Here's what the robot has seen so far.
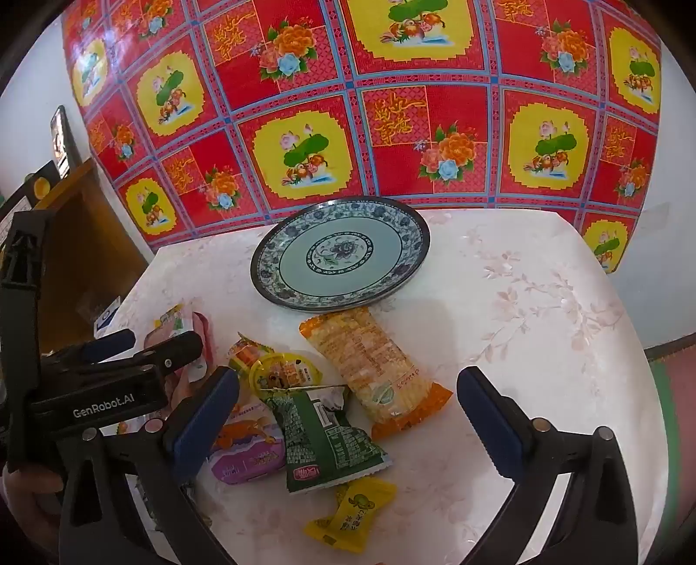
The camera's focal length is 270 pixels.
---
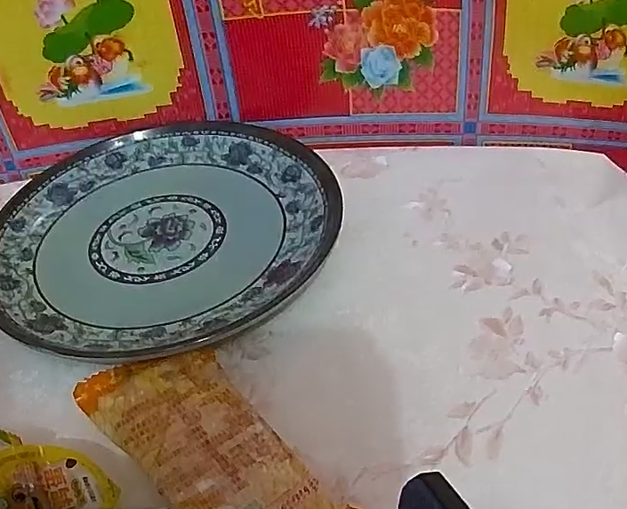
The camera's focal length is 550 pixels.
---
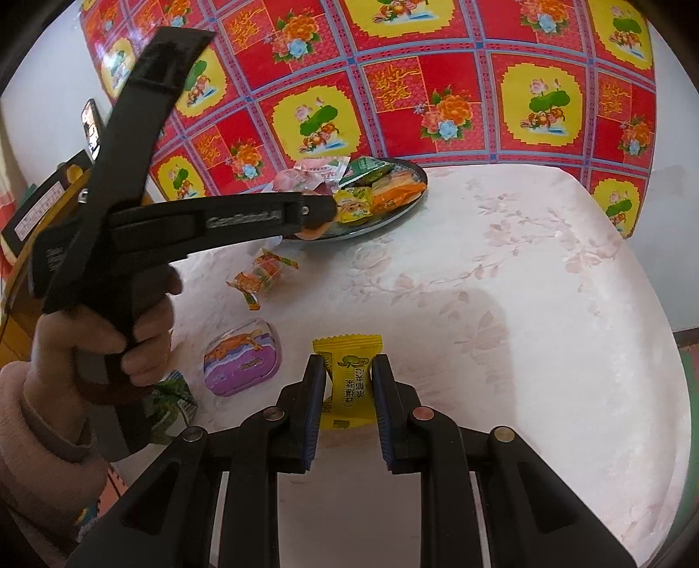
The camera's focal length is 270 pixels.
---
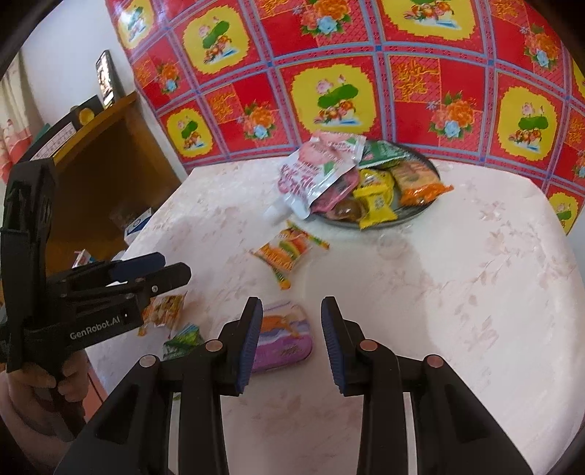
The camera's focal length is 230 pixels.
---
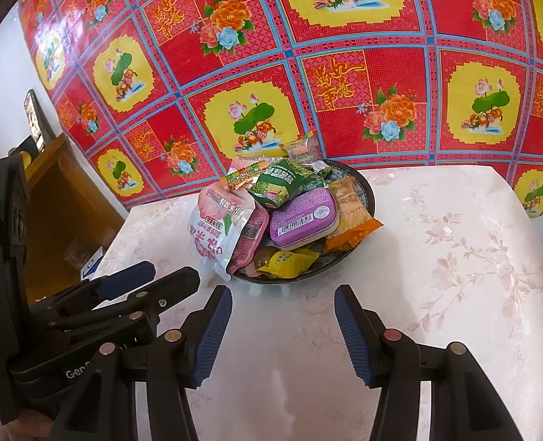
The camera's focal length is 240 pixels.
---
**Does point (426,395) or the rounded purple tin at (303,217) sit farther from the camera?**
the rounded purple tin at (303,217)

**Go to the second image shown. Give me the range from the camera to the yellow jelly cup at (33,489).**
14.1 cm

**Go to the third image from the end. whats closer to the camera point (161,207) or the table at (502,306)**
point (161,207)

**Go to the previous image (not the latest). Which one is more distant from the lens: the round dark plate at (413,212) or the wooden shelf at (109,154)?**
the wooden shelf

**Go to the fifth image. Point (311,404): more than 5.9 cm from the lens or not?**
yes

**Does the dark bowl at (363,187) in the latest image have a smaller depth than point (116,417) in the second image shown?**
no

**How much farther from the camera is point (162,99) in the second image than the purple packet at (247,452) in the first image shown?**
16.9 cm

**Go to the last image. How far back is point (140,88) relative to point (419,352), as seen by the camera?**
18.9 cm

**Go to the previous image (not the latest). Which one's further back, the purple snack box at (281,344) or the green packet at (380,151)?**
the green packet

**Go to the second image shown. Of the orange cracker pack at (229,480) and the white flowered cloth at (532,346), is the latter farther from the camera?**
yes

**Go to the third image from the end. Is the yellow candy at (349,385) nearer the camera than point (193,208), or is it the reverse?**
point (193,208)

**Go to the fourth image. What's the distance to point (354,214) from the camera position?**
18.9 cm

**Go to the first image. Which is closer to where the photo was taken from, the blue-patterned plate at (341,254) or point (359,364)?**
point (359,364)

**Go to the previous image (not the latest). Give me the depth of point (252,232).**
24.4 cm

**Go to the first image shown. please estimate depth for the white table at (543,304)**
17.0 cm

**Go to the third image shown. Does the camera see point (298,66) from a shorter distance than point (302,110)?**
yes

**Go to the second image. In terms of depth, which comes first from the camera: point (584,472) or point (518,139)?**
point (584,472)

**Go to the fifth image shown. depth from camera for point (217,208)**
20.3 cm

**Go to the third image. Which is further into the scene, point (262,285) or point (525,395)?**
point (262,285)

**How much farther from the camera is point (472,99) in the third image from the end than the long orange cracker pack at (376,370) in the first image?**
7.6 cm

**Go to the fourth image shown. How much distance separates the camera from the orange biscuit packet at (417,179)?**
17.6 cm

